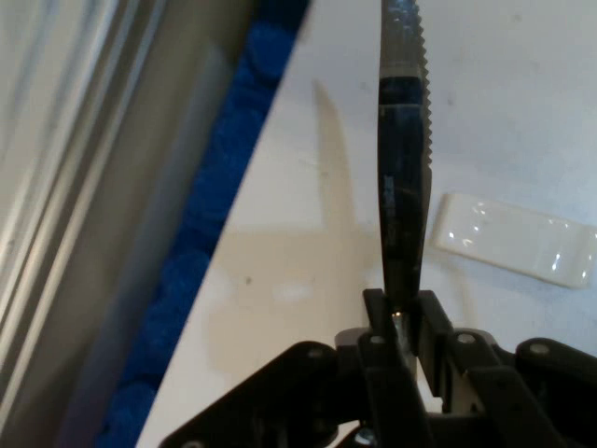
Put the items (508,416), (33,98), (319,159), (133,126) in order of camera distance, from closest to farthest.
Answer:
(508,416)
(319,159)
(33,98)
(133,126)

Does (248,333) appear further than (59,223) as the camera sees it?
No

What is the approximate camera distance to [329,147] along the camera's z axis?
0.33m

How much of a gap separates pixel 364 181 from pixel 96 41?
0.21 metres

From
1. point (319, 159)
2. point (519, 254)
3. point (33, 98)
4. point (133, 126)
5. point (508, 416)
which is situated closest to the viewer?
point (508, 416)

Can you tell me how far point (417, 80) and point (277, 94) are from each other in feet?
0.59

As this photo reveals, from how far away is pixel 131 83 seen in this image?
42.4cm

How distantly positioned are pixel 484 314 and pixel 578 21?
16.1cm

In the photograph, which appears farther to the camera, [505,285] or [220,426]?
[505,285]

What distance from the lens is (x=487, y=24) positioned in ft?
1.01

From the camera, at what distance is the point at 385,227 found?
0.17 meters

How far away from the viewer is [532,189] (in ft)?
0.98

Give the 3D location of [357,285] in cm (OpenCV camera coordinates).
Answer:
(3.3, 3.5, 31.9)

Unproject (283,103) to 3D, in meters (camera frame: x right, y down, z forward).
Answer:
(-0.009, -0.071, 0.332)

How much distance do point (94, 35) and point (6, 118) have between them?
87 millimetres

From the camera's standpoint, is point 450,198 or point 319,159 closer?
point 450,198

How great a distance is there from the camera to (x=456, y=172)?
0.31m

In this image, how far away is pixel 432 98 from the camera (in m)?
0.31

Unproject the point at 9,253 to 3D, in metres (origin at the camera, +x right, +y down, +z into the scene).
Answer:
(-0.204, 0.021, 0.401)

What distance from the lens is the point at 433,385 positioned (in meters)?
0.15

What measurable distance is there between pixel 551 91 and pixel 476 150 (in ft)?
0.16

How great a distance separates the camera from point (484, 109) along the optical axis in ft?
1.00

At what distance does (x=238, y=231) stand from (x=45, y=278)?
17.8 cm
